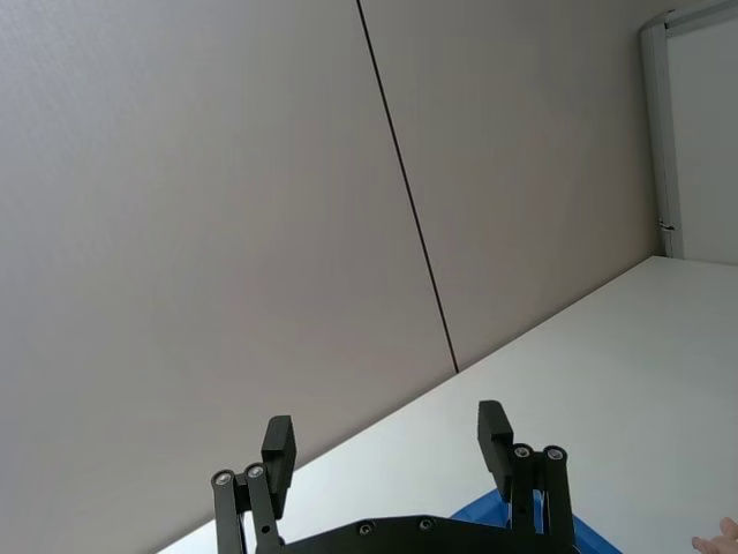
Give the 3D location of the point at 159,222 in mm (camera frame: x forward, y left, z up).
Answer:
(414, 193, 44)

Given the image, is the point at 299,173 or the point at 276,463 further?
the point at 299,173

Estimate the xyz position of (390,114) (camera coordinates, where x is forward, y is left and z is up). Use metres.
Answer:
(0.508, -0.022, 0.174)

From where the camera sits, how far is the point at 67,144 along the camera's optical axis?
0.375 metres

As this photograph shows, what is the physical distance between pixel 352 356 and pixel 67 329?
280 millimetres

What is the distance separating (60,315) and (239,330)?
153 mm

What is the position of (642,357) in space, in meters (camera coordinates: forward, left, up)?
(0.530, -0.320, -0.102)

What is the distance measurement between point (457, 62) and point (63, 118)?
40.7 cm

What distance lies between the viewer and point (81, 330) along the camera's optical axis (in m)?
0.391

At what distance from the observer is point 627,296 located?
657 mm

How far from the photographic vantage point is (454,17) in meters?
0.521

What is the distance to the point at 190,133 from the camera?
1.371 ft

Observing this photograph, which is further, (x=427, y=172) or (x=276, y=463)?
(x=427, y=172)

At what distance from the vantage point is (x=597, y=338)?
588 millimetres

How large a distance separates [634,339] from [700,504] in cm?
25.1

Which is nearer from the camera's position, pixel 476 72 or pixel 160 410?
pixel 160 410

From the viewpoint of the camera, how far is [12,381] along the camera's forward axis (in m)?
0.369

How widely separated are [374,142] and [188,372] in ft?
1.008

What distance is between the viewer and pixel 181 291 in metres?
0.428

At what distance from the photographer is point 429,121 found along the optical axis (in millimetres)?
530

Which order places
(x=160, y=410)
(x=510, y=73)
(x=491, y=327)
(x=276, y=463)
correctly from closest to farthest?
(x=276, y=463) → (x=160, y=410) → (x=510, y=73) → (x=491, y=327)

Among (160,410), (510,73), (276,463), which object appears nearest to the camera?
(276,463)

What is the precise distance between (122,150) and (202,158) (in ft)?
0.218
